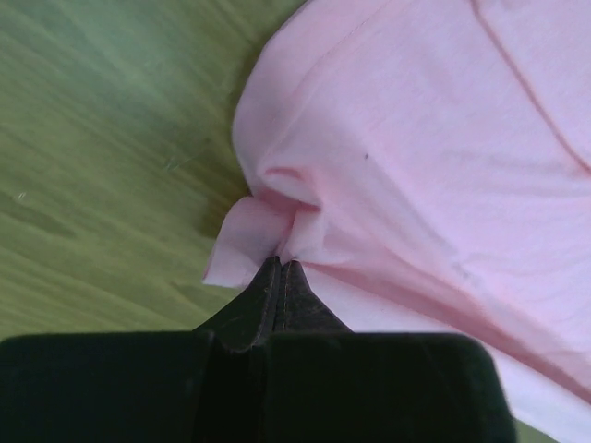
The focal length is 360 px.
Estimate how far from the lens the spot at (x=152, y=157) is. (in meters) 0.145 m
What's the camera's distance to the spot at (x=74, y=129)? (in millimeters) 134 mm
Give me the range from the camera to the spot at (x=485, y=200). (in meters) 0.176 m
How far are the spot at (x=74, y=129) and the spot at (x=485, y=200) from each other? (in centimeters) 18.2 cm
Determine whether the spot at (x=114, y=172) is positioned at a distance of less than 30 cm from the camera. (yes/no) Yes
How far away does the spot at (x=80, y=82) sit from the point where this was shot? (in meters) 0.125 m
